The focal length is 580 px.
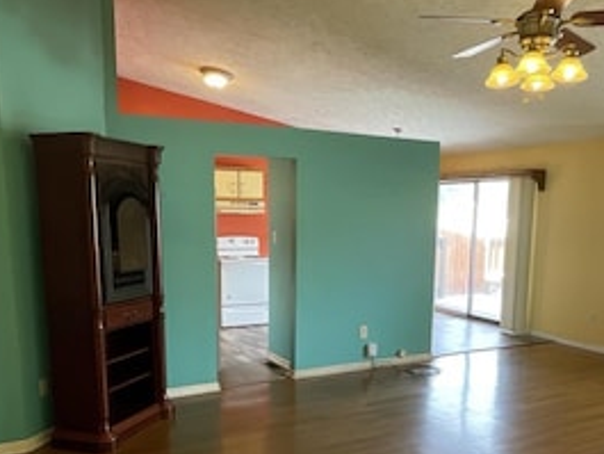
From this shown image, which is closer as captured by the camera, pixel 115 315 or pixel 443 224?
pixel 115 315

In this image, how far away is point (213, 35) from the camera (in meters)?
5.25

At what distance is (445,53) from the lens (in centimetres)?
449

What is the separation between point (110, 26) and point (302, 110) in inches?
123

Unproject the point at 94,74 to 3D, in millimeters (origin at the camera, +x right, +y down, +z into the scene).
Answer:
(-1418, -1008, 4322)

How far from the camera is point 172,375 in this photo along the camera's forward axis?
15.0ft

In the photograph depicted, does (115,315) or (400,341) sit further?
(400,341)

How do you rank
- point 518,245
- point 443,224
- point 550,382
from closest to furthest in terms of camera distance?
point 550,382, point 518,245, point 443,224

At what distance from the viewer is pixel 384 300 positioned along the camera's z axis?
557 cm

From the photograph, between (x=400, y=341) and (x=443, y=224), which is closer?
(x=400, y=341)

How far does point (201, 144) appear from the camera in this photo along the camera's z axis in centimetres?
469

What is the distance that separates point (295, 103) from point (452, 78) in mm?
2408

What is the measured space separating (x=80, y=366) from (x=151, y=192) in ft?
3.99

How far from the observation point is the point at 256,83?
6.48 metres

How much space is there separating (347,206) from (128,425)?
8.76 feet

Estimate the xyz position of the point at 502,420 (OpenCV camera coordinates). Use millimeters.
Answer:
(1489, 1444, 4059)

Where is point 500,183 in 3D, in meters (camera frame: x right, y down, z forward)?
(2.72, -0.53, 7.95)

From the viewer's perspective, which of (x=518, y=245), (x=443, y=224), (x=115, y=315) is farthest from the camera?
(x=443, y=224)

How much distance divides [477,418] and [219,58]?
401 cm

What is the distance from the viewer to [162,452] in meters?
3.47

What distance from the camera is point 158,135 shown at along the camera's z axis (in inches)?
181

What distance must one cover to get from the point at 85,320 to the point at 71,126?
134 centimetres

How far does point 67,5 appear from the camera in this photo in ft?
13.2
